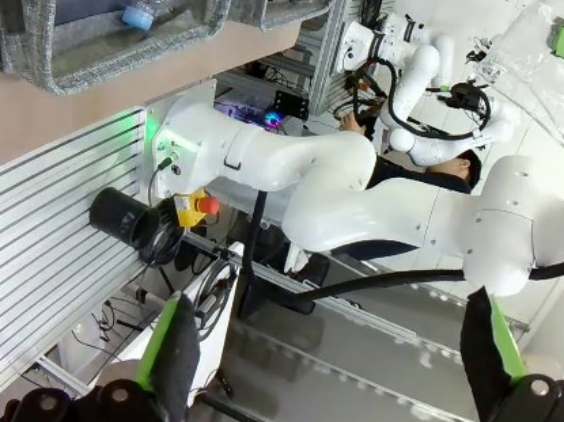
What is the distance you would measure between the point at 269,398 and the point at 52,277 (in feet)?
9.424

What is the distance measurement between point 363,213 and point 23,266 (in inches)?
21.89

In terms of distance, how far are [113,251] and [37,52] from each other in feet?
2.229

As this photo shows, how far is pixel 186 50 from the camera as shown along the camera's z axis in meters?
0.639

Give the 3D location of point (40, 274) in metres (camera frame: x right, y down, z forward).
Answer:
(-0.404, 0.111, 0.753)

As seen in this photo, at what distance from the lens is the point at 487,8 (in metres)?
3.046

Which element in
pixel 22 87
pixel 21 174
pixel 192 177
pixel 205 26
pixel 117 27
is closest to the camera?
pixel 22 87

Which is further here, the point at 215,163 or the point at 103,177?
the point at 215,163

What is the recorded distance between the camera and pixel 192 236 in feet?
3.805

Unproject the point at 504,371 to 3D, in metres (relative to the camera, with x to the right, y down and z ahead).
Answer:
(0.051, 0.038, 0.102)

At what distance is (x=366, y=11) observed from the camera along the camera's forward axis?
6.505ft

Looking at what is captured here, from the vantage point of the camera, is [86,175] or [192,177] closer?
[86,175]

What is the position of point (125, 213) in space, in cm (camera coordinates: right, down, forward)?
(-27.2, 0.7, 82.9)

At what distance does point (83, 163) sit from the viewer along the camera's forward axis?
2.474 feet

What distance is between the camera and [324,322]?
3.760 meters

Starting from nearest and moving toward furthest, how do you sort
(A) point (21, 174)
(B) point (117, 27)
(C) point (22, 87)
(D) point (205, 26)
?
(C) point (22, 87), (B) point (117, 27), (D) point (205, 26), (A) point (21, 174)

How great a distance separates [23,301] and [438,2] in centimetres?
332.9

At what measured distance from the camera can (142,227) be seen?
0.866 metres

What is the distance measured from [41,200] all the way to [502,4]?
3.301 meters

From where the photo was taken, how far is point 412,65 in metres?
1.858

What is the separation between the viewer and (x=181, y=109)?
918 millimetres

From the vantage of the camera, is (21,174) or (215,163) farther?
(215,163)

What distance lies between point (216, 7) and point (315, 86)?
1473mm
